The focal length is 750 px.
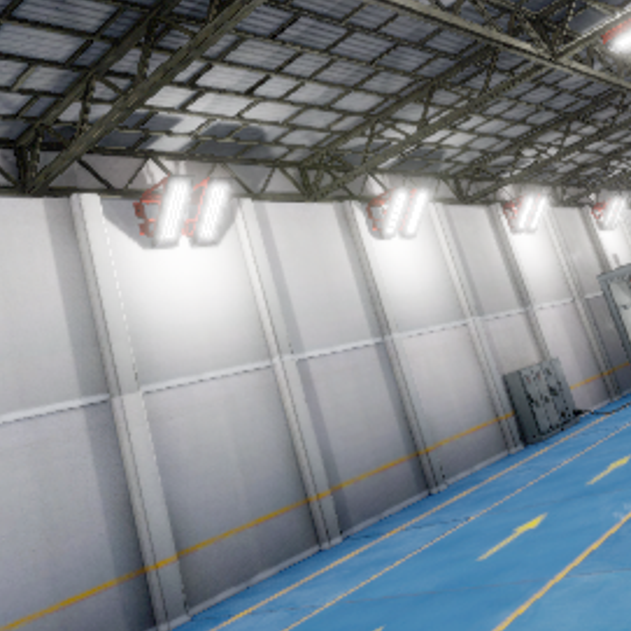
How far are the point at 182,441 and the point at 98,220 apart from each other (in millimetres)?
4598

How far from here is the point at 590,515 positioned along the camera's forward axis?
11.4 m

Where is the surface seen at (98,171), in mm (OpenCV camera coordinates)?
(-4414, -3094, 15641)

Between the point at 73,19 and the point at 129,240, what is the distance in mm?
5364

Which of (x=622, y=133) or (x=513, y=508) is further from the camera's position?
(x=622, y=133)

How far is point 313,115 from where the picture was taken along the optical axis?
1699 centimetres

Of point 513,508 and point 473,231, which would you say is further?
point 473,231

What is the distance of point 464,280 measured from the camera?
23.3 meters

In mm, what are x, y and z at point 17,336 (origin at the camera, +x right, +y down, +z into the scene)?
(-5043, 224, 13593)

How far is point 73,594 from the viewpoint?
13.2 meters

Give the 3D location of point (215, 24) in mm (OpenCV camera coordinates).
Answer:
(-1404, -4171, 10255)

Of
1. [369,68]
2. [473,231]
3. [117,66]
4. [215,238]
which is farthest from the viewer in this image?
[473,231]

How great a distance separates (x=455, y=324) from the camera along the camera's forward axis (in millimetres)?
22607

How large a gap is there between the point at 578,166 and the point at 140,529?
22858mm

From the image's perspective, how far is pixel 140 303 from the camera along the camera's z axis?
15.4 m

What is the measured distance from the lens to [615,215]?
3302cm

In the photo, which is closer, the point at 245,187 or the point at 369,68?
the point at 369,68

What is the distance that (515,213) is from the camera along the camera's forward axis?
27.6 m

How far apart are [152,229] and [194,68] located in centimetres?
392

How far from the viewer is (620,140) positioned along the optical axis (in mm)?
27123

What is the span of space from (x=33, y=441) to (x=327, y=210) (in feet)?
31.9

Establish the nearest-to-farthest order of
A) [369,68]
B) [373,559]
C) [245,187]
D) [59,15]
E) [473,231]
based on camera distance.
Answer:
[59,15] → [373,559] → [369,68] → [245,187] → [473,231]

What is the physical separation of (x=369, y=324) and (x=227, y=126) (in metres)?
6.58
